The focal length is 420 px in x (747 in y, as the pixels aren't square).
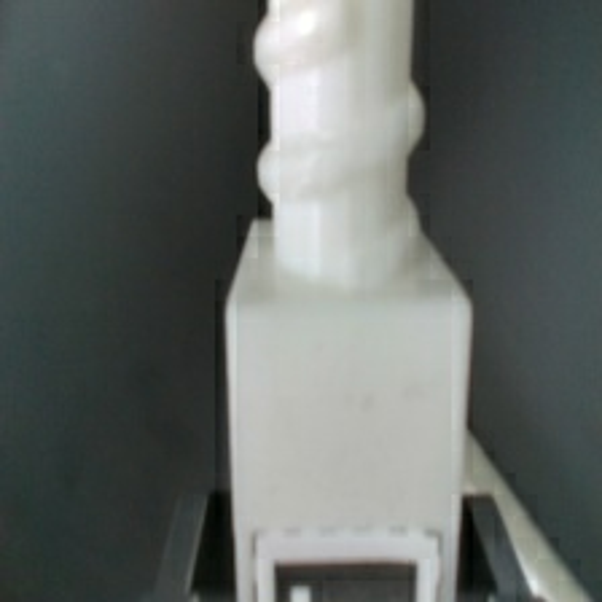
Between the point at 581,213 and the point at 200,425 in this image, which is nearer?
the point at 581,213

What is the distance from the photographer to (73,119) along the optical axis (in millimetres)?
141

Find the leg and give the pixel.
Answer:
(337, 350)

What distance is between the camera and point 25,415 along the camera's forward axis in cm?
16.4

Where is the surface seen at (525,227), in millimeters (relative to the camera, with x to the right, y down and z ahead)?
(72, -13, 140)

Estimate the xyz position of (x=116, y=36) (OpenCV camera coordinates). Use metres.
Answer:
(-0.060, -0.047, 0.136)

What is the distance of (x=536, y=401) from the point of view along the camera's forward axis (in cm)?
15.2

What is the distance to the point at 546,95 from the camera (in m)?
0.13

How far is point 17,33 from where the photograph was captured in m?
0.14

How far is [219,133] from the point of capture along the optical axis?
140 mm

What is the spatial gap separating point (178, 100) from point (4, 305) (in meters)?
0.08

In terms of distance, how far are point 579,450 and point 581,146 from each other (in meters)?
0.06

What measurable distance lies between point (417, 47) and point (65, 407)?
14.6 centimetres

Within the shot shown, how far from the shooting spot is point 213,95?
0.451 ft

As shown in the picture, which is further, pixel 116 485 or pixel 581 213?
pixel 116 485

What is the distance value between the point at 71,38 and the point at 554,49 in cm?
15.2

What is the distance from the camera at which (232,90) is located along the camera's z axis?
0.14m
